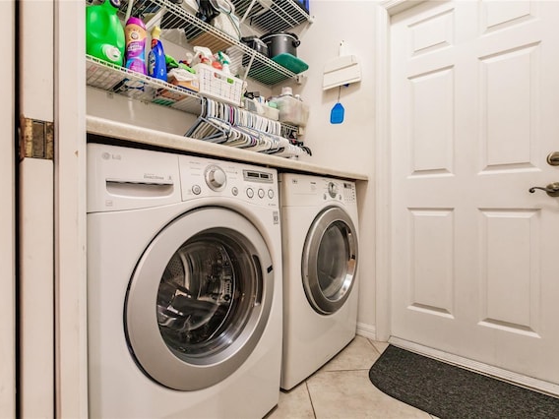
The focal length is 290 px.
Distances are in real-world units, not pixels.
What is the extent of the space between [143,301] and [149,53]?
119 cm

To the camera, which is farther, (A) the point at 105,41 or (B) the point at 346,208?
(B) the point at 346,208

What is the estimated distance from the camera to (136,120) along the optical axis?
4.88 feet

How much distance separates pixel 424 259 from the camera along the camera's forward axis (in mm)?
1516

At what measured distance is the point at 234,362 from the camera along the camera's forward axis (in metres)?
0.83

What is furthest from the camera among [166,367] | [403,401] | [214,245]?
[403,401]

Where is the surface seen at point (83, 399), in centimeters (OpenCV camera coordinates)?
(-36, 35, 52)

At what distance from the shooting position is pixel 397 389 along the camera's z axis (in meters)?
1.15

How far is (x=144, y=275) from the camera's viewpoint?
0.63m

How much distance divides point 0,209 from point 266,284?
2.21ft

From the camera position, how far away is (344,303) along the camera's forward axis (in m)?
1.42

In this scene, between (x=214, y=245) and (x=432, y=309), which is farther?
(x=432, y=309)

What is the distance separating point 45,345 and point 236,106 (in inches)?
53.9

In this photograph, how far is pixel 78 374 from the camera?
506 millimetres

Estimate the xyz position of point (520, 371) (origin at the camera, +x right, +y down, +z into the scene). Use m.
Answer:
(1.04, 0.70, 1.24)

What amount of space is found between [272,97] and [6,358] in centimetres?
193

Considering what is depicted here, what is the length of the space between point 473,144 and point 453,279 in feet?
2.20

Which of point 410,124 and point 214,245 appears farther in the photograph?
point 410,124

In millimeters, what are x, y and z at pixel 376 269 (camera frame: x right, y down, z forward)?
(544, 340, 1608)

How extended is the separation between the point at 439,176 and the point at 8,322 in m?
1.66

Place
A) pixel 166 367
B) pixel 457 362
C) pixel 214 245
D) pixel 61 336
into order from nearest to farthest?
pixel 61 336 → pixel 166 367 → pixel 214 245 → pixel 457 362

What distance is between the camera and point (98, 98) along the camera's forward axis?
1350 millimetres

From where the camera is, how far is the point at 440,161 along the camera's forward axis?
1.47 m
